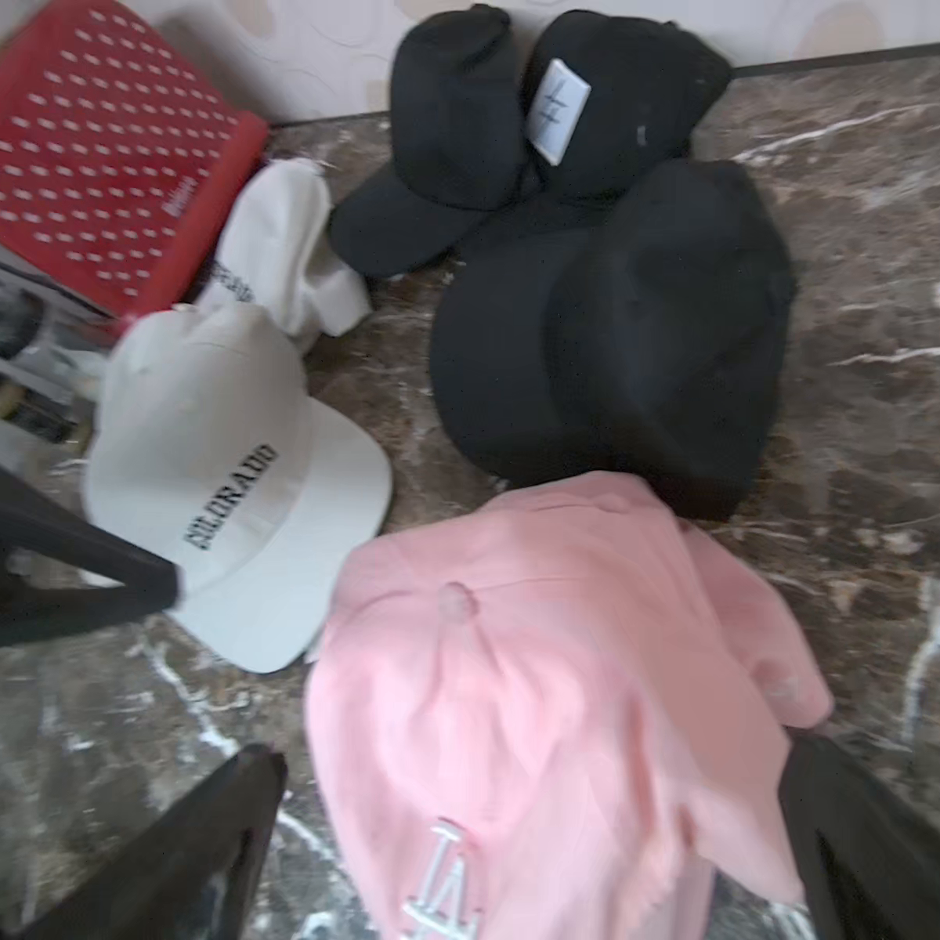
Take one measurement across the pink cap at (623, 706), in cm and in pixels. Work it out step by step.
Physical size ≈ 22.6 cm
Edges: (306, 706), (831, 706)
Size in the image = 831 − 306 = 525 px
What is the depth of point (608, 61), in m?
0.35
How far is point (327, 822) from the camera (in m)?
0.31
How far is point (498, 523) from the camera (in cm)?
21.6
